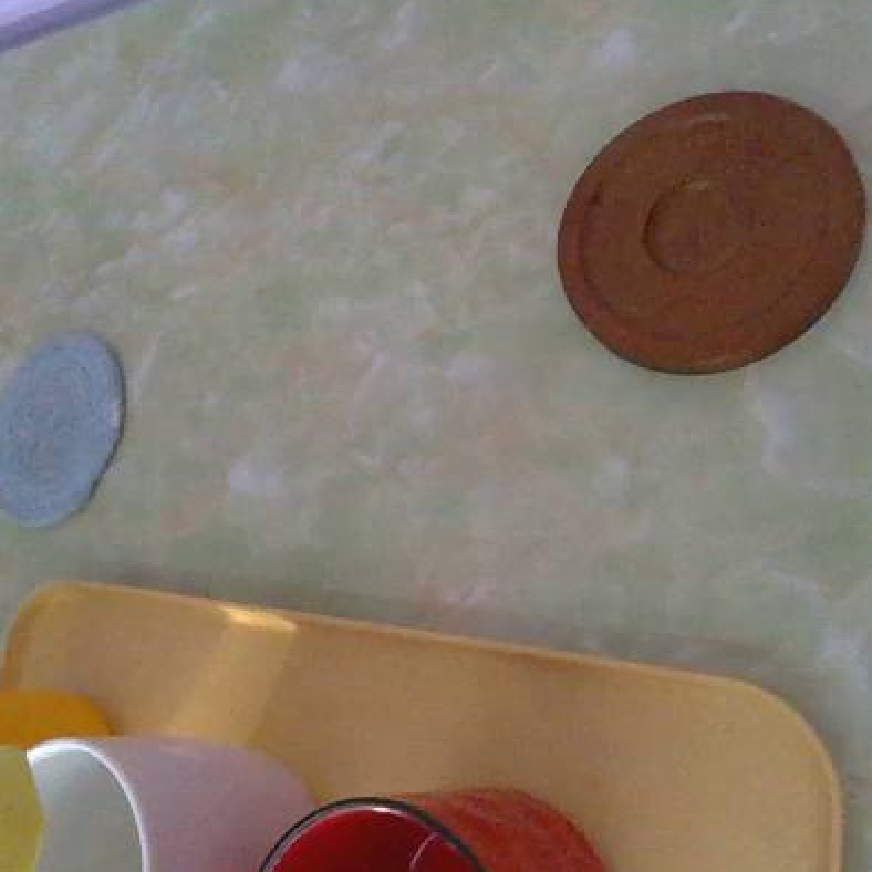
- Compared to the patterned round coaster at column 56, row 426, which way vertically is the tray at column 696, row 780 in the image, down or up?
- Down.
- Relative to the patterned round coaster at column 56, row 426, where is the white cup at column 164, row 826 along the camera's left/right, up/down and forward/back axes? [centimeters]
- 13.1 cm right; 12.0 cm down; 21.9 cm back.
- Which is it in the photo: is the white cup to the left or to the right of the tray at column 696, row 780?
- Left.
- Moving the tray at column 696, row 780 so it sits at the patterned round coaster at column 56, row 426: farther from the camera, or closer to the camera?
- Farther.
